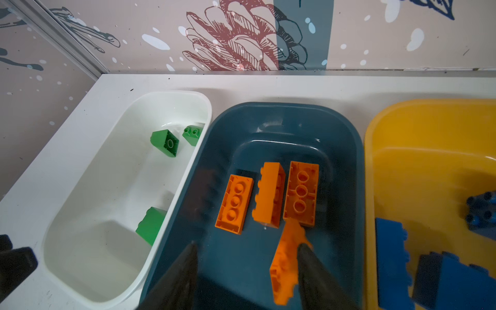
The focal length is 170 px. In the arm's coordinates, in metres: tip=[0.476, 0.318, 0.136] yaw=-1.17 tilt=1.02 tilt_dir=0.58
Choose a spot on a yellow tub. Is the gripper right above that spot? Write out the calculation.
Yellow tub: pixel (429, 128)
Where the gripper would land: (274, 256)
Error right in the image: about 0.171 m
Error up in the image: about 0.103 m
Image right, in the arm's axes = (cos(yaw), sin(yaw)) = (cos(-1.17), sin(-1.17)) = (0.390, -0.921)
Image up, in the arm's axes = (-sin(yaw), cos(yaw)) = (0.921, 0.390)
Move = error right * image right + error up * image up = 0.171 * (0.390, -0.921) + 0.103 * (0.921, 0.390) = (0.162, -0.117) m
New position = tip + move = (0.476, 0.318) + (0.162, -0.117) = (0.638, 0.201) m
Distance to move = sqrt(0.162^2 + (-0.117)^2) = 0.200 m
Lined up (within 0.02 m)? 0.200 >= 0.02, so no
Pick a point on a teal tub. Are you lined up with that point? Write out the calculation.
Teal tub: pixel (282, 128)
Where the gripper would land: (274, 256)
Error right in the image: about 0.026 m
Error up in the image: about 0.136 m
Image right, in the arm's axes = (cos(yaw), sin(yaw)) = (cos(-1.17), sin(-1.17)) = (0.390, -0.921)
Image up, in the arm's axes = (-sin(yaw), cos(yaw)) = (0.921, 0.390)
Move = error right * image right + error up * image up = 0.026 * (0.390, -0.921) + 0.136 * (0.921, 0.390) = (0.135, 0.029) m
New position = tip + move = (0.476, 0.318) + (0.135, 0.029) = (0.611, 0.347) m
Distance to move = sqrt(0.135^2 + 0.029^2) = 0.138 m
Lined up (within 0.02 m)? 0.138 >= 0.02, so no
